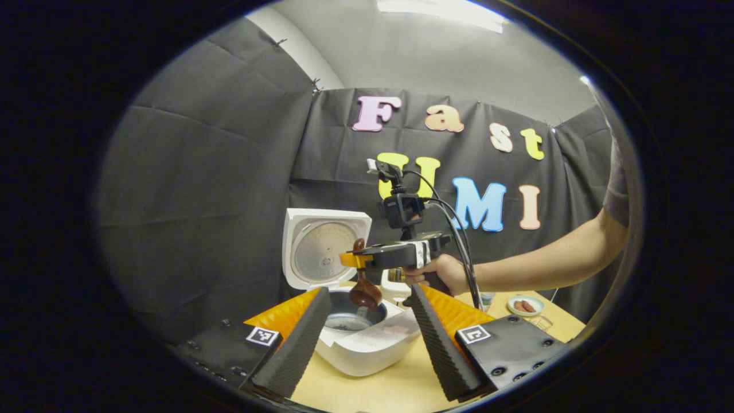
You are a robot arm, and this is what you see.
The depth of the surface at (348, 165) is 1087 millimeters.
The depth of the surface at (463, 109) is 1009 millimeters.
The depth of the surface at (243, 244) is 748 millimeters.
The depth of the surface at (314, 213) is 436 millimeters.
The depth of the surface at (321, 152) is 1107 millimeters.
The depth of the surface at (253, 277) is 783 millimeters.
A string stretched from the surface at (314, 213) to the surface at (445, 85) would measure 2869 millimeters.
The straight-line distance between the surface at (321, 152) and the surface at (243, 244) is 778 millimeters.
